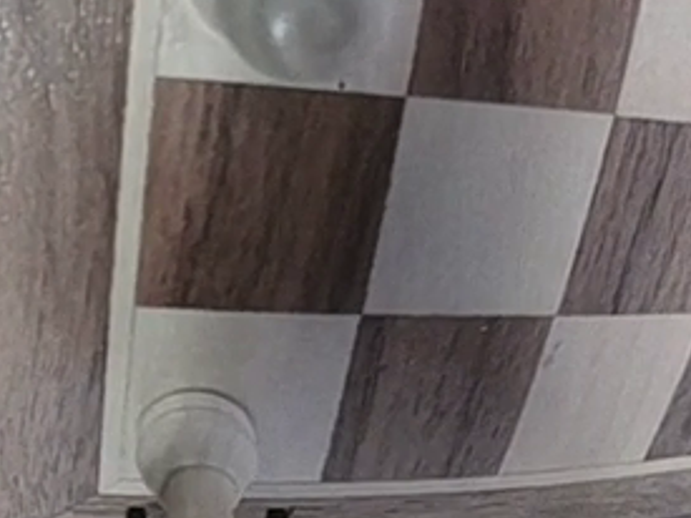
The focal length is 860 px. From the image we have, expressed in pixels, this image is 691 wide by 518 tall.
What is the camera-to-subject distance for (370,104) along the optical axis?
101 mm

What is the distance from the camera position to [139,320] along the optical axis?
0.108 meters

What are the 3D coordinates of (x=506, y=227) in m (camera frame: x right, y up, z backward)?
(0.021, 0.004, -0.114)

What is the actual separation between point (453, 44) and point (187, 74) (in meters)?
0.032

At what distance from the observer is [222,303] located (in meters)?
0.110

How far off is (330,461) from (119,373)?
0.116 ft

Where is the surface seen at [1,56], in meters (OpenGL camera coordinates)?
(-0.038, 0.022, -0.087)

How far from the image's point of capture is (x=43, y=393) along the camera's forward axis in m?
0.110

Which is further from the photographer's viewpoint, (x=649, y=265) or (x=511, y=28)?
(x=649, y=265)

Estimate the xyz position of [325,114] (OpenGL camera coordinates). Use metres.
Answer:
(-0.002, 0.017, -0.100)

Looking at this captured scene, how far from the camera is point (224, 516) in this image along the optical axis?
0.312 ft

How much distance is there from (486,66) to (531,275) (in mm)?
32

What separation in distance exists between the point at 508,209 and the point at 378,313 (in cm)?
2.2

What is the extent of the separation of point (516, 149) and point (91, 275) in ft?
0.182

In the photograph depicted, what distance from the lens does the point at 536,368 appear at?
12.8 centimetres

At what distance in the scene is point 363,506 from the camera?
134mm

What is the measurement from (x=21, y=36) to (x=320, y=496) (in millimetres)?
82

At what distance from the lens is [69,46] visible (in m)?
0.089

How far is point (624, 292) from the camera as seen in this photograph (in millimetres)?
125

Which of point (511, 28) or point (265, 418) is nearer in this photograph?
point (511, 28)
